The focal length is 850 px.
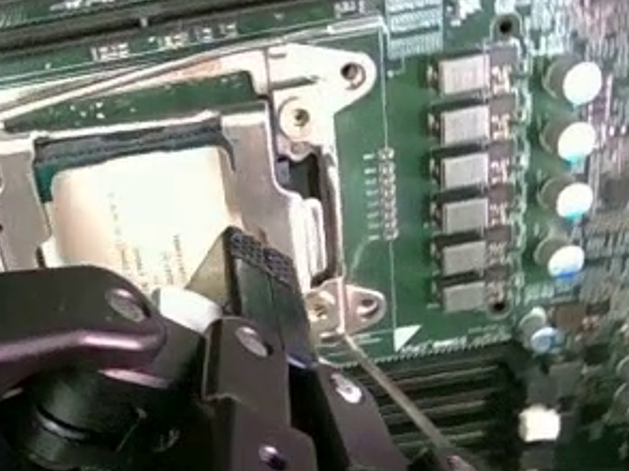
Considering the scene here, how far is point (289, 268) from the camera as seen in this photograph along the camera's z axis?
16.1 centimetres

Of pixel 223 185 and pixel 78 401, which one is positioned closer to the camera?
pixel 78 401

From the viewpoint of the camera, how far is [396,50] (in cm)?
18.5

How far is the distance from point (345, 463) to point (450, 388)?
116 mm

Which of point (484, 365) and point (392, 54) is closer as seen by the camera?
point (392, 54)

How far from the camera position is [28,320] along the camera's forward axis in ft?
0.31

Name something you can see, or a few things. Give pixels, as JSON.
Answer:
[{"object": "thin metal rod", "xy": [407, 405]}]

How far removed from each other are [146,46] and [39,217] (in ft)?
0.14

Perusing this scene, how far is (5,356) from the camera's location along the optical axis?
0.09 meters

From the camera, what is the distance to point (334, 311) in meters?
0.20

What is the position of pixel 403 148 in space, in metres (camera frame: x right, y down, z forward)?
(0.019, -0.018, 0.194)

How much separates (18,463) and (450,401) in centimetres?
14.0

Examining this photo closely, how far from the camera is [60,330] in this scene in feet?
0.32

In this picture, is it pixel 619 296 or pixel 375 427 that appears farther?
pixel 619 296

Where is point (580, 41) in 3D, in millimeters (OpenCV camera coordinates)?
(54, -39, 191)

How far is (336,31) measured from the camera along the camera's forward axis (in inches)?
7.09

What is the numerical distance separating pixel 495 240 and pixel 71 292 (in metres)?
0.12

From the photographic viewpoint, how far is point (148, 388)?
0.11 m
